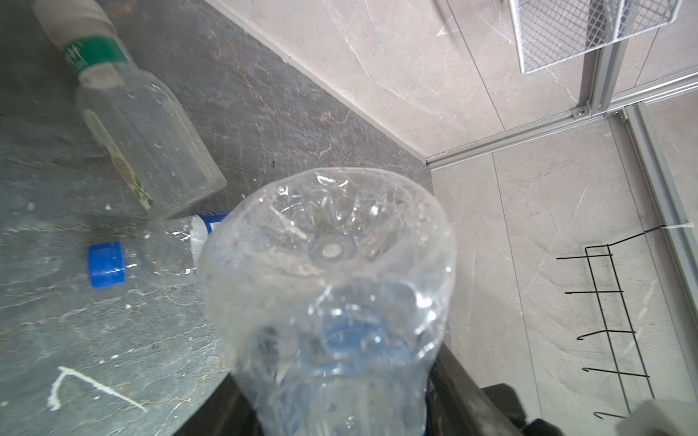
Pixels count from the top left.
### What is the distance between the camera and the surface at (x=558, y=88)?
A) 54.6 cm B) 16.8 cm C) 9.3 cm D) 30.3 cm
A) 54.6 cm

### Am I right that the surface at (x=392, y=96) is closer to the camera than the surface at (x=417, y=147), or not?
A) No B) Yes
B) Yes

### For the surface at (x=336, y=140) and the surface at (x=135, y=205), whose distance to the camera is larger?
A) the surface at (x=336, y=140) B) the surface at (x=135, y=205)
A) the surface at (x=336, y=140)

